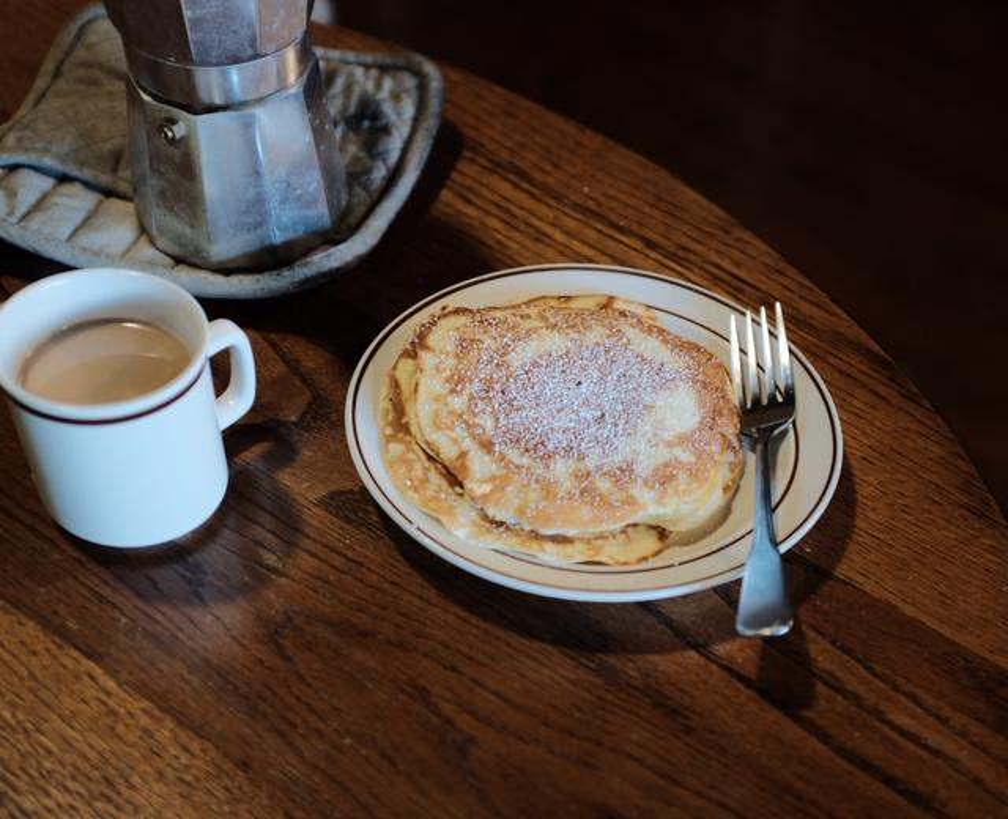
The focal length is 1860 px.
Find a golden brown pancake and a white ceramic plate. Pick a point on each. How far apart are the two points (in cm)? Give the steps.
Golden brown pancake: at (563, 429), depth ≈ 68.8 cm
White ceramic plate: at (668, 567), depth ≈ 66.5 cm
Difference across the image ≈ 6.2 cm
Depth difference = 68.8 - 66.5 = 2.3 cm
Total distance = √(difference across the image² + depth difference²) = √(6.2² + 2.3²) = 6.6 cm
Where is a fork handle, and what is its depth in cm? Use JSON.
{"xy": [763, 563], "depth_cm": 66.0}
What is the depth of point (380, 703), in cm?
64.7
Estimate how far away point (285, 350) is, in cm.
77.2
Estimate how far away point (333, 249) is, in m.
0.80
